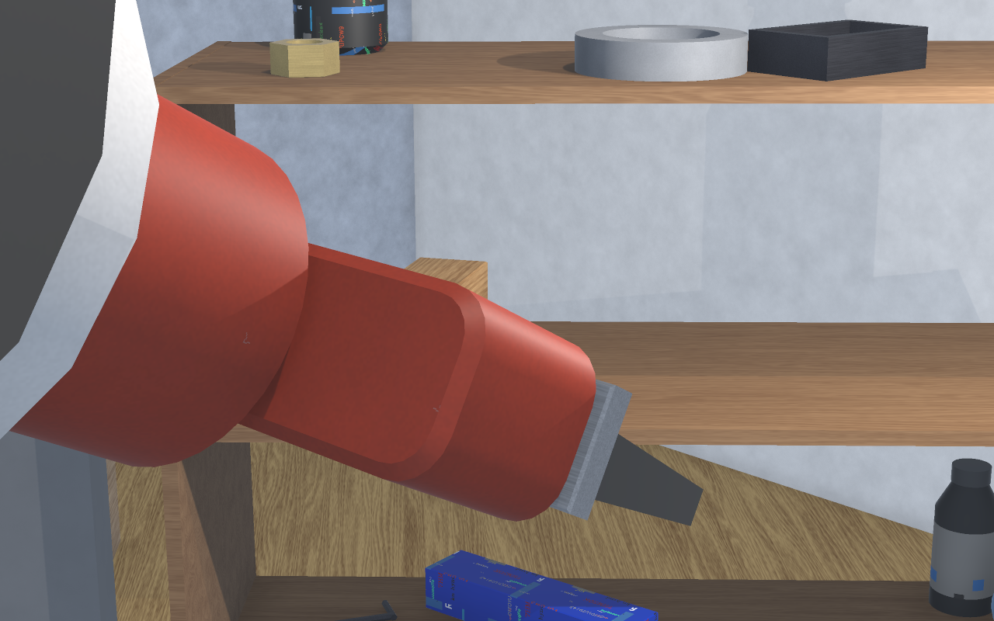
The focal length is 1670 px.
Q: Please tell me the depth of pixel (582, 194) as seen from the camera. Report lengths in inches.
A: 144.6
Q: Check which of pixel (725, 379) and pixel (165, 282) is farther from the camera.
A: pixel (725, 379)
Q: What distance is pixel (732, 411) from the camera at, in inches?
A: 43.4
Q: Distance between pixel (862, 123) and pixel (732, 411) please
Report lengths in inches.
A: 83.1
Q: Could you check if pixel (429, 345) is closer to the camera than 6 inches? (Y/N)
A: N
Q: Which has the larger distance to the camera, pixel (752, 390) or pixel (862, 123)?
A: pixel (862, 123)
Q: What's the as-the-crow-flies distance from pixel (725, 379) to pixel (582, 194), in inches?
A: 99.2
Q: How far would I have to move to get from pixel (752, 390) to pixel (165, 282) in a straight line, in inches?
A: 37.7
